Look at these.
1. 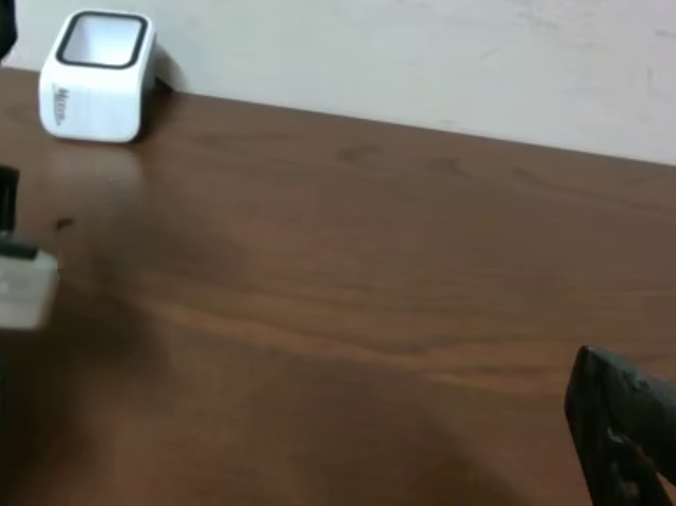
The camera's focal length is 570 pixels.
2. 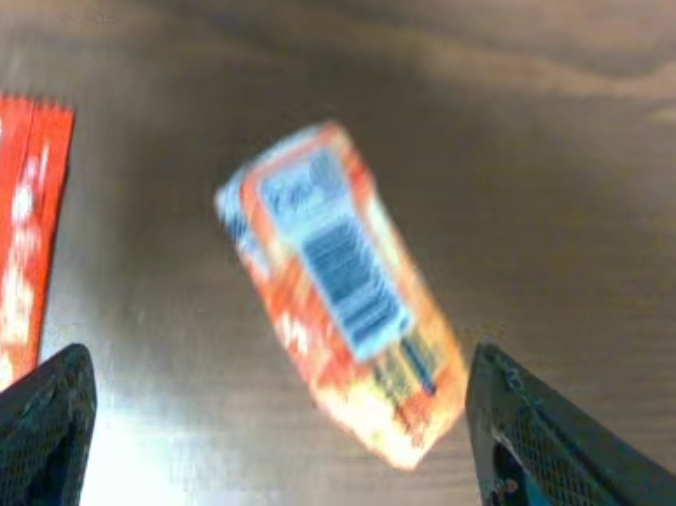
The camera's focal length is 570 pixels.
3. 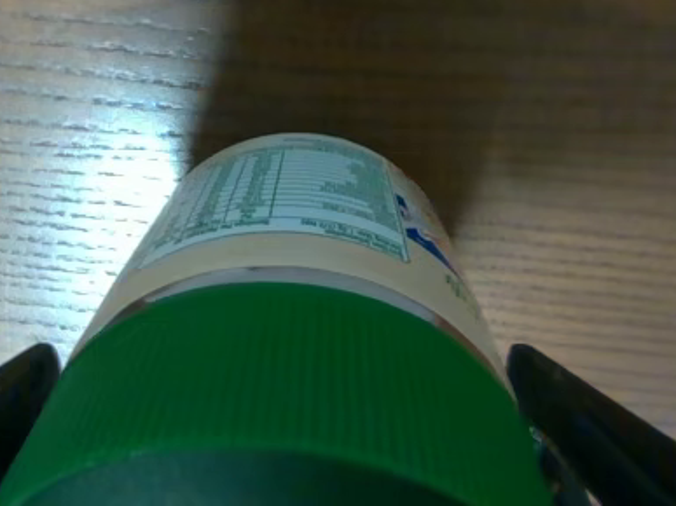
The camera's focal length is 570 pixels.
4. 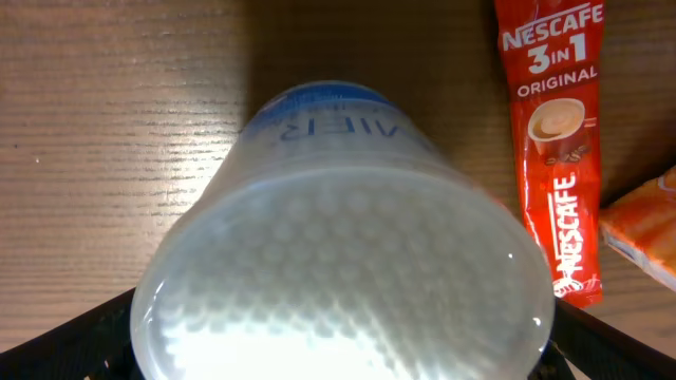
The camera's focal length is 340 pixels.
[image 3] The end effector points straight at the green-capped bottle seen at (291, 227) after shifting 2 millimeters to the right and 34 millimeters up.
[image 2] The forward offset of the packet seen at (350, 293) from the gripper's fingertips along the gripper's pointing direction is 32 millimeters.
